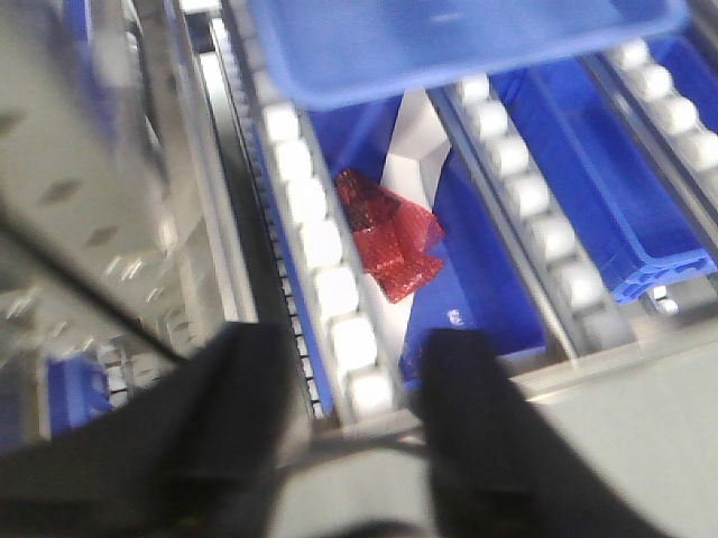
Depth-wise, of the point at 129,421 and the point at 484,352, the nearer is the point at 129,421.
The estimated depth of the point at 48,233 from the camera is twenty-five centimetres.
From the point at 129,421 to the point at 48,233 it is twenty centimetres.
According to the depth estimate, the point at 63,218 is twenty-five centimetres from the camera.
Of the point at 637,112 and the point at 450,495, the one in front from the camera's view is the point at 450,495.
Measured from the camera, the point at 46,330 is thirty-four centimetres away.
